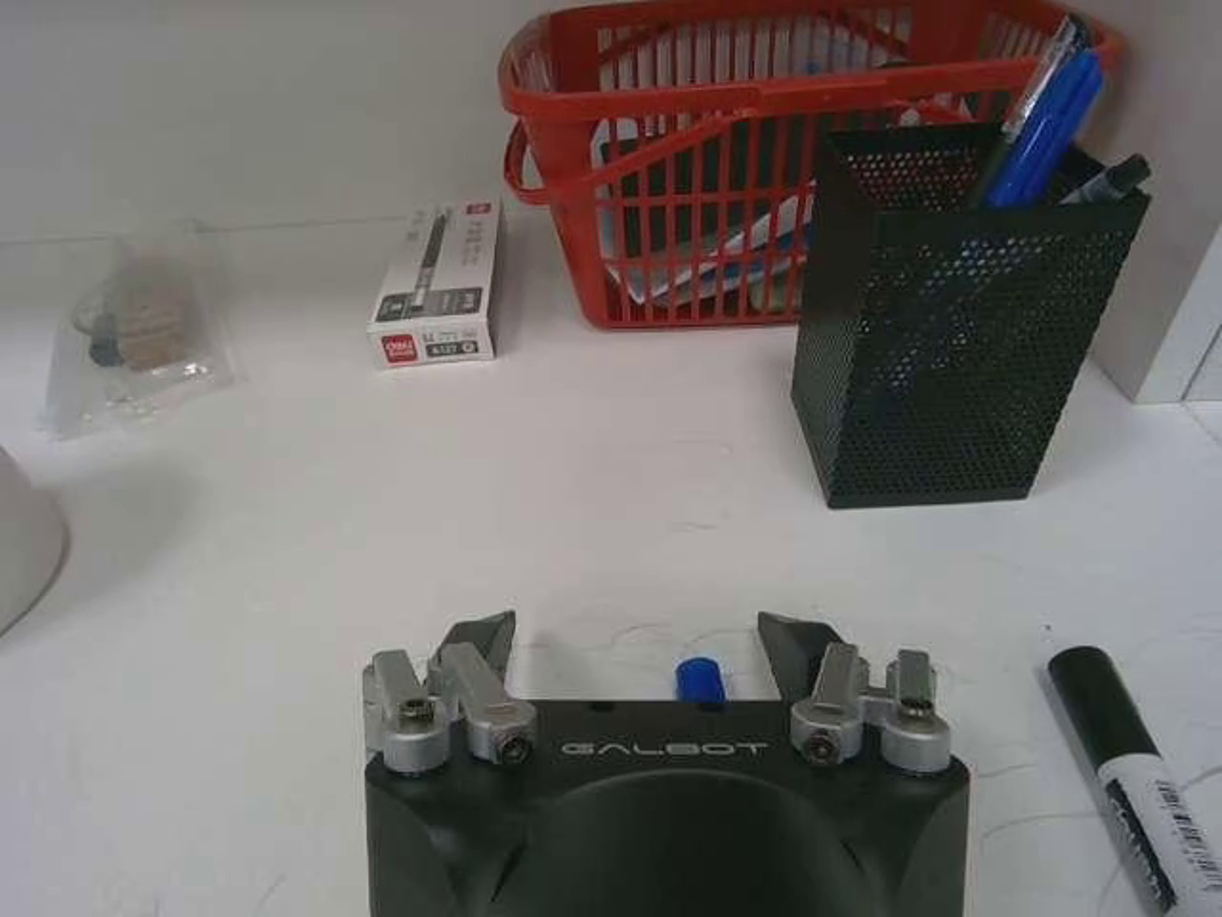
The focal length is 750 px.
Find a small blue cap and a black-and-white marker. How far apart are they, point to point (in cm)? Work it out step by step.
Small blue cap: at (695, 679), depth ≈ 20.4 cm
Black-and-white marker: at (1137, 772), depth ≈ 17.7 cm
Difference across the image ≈ 10.4 cm
Depth difference = 20.4 − 17.7 = 2.7 cm
Total distance = √(difference across the image² + depth difference²) = √(10.4² + 2.7²) = 10.7 cm
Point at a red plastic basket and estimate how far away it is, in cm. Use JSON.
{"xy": [671, 153], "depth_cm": 29.5}
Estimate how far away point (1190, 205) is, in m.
0.264
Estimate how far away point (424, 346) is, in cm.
35.4
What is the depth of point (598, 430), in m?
0.314
